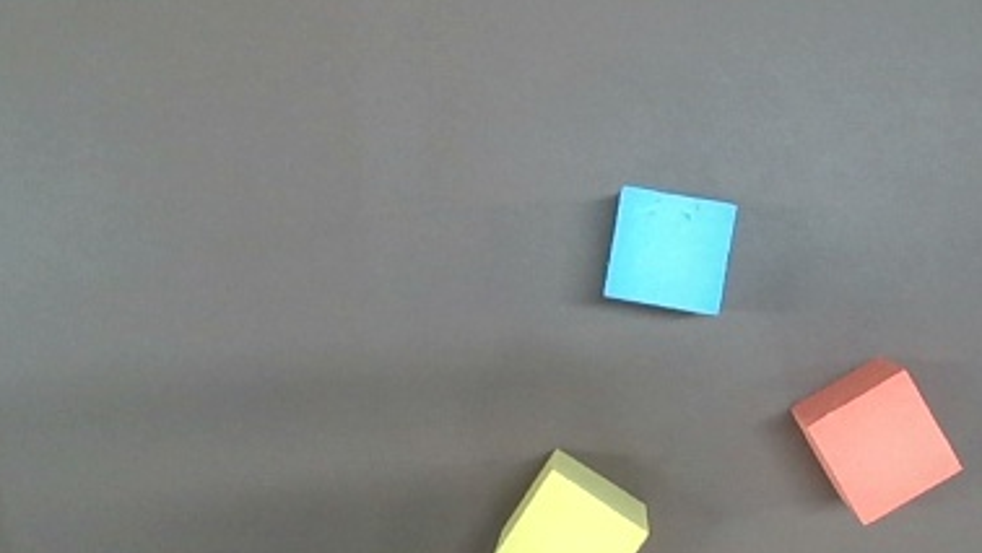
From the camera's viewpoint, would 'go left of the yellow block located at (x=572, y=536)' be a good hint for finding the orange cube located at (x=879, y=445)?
no
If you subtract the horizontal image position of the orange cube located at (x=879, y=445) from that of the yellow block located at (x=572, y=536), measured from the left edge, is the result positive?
no
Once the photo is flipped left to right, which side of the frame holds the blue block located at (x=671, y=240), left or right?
left
